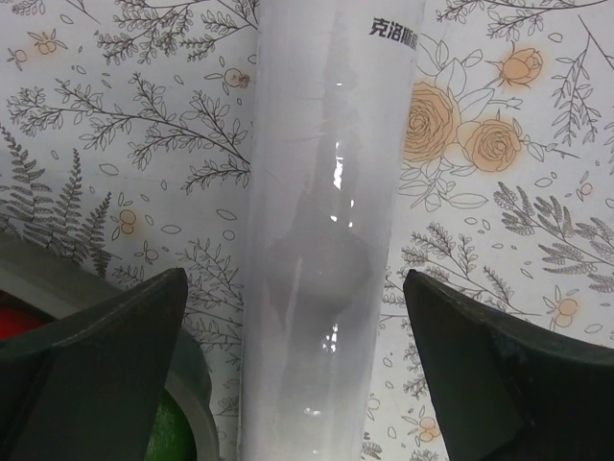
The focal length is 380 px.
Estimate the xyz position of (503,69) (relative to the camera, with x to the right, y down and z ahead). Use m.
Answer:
(0.102, -0.082, 0.186)

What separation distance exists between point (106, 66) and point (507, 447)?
0.732 feet

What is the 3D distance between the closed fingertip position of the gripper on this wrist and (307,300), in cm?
0.9

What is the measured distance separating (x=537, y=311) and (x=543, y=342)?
159mm

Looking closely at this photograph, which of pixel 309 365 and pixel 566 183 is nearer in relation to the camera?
pixel 309 365

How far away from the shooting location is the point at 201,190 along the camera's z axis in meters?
0.203

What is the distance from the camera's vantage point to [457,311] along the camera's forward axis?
0.339 feet

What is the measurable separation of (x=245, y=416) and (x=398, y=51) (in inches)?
6.72

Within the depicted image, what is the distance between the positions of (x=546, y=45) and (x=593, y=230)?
101 millimetres

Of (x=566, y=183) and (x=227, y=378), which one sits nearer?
(x=566, y=183)

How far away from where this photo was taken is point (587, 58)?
0.184 m

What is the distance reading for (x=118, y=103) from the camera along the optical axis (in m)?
0.194

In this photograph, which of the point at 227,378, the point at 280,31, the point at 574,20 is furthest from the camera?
the point at 227,378

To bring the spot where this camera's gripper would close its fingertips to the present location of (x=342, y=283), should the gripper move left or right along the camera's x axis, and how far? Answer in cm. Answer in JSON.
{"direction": "right", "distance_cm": 1.9}

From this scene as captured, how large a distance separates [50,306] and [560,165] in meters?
0.251

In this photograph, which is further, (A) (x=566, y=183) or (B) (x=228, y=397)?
(B) (x=228, y=397)

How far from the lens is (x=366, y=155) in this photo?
0.139 m

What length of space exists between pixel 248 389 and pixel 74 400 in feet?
0.347

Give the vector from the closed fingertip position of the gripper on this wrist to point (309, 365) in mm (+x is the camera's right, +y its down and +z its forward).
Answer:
(5, 37, 7)

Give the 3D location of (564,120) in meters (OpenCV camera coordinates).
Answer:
(0.136, -0.058, 0.191)

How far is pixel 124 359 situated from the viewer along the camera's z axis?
9.8 centimetres

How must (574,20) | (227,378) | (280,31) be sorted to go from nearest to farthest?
1. (280,31)
2. (574,20)
3. (227,378)

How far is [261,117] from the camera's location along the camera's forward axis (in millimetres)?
149

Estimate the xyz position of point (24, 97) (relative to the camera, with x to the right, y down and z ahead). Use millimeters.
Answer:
(-144, -71, 194)

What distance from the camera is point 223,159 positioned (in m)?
0.199

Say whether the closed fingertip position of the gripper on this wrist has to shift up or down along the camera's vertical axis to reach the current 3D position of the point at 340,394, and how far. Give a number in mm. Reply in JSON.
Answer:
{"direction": "down", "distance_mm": 51}

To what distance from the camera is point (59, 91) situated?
7.60 inches
